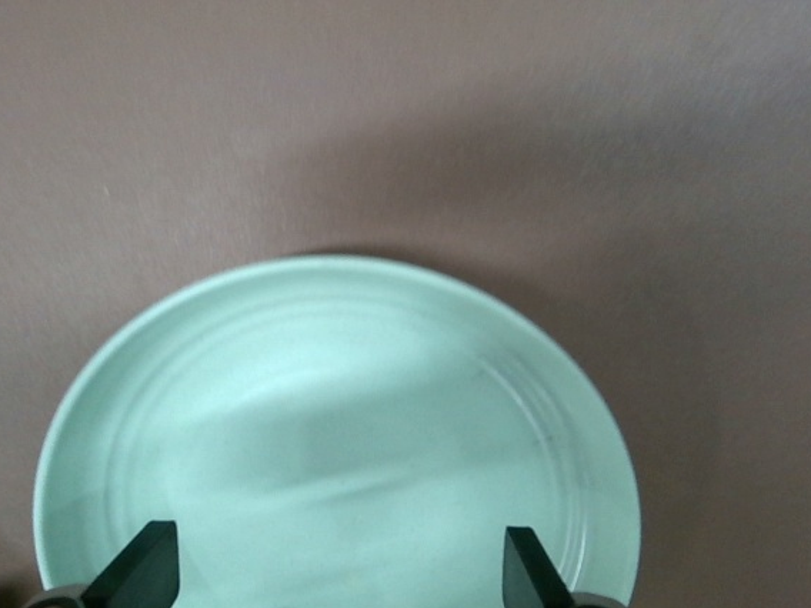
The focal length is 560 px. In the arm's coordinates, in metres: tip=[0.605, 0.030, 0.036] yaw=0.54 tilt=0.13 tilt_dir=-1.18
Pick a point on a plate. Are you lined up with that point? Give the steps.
Plate: pixel (341, 424)
Where the gripper would land: (350, 500)
Error right in the image ≈ -0.002 m
Error up in the image ≈ 0.029 m
Image right, in the arm's axes = (cos(yaw), sin(yaw)) = (cos(0.54), sin(0.54)) = (0.858, 0.514)
Image up, in the arm's axes = (-sin(yaw), cos(yaw)) = (-0.514, 0.858)
Move = error right × image right + error up × image up = -0.002 × (0.858, 0.514) + 0.029 × (-0.514, 0.858) = (-0.017, 0.024) m
Target = tip + move = (0.605, 0.030) + (-0.017, 0.024) = (0.588, 0.054) m
Length of the move = √((-0.017)² + 0.024²) = 0.029 m
Lined up (within 0.02 m)? 0.029 ≥ 0.02, so no
